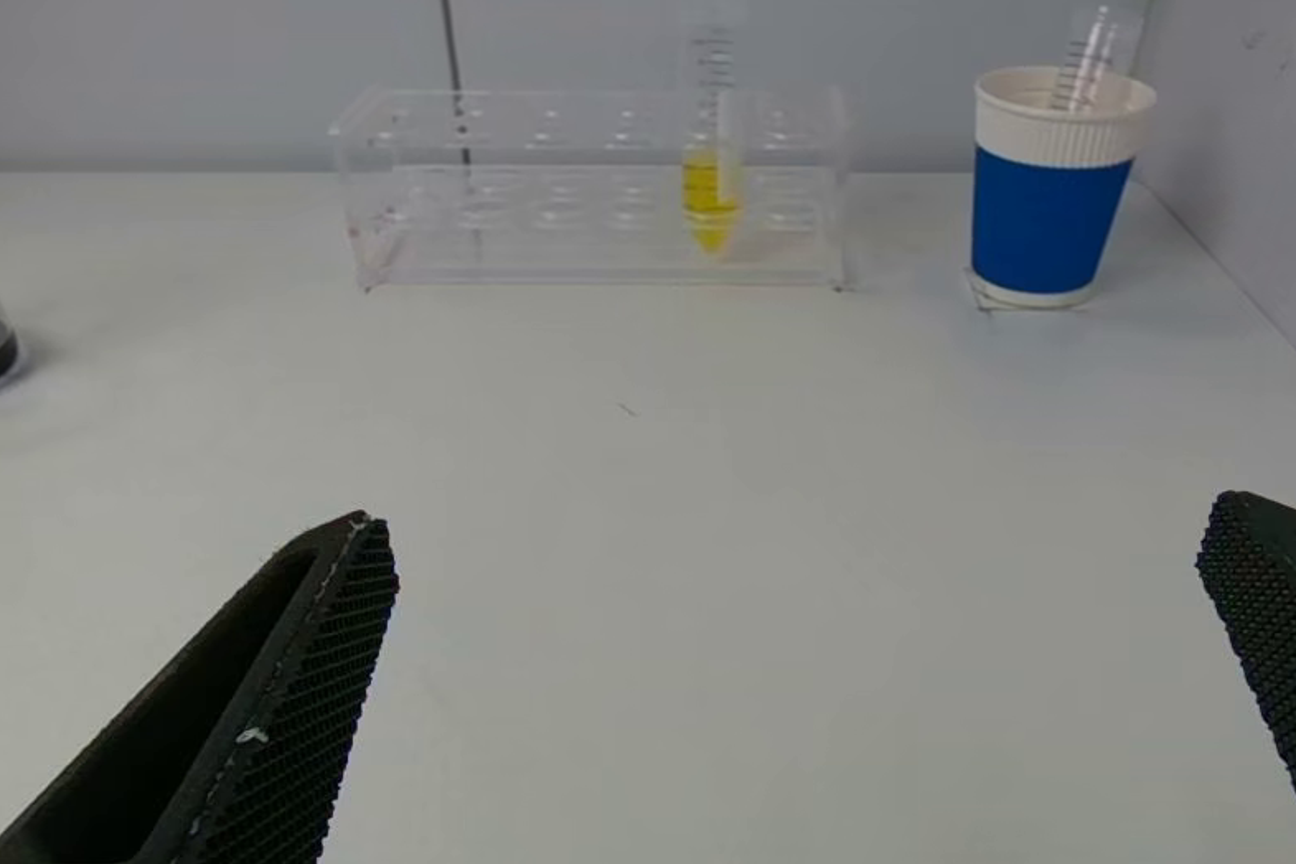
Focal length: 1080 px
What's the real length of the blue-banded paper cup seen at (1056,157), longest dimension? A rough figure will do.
Approximately 4 inches.
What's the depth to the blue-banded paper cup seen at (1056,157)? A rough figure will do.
The camera is 18 inches from the blue-banded paper cup seen at (1056,157).
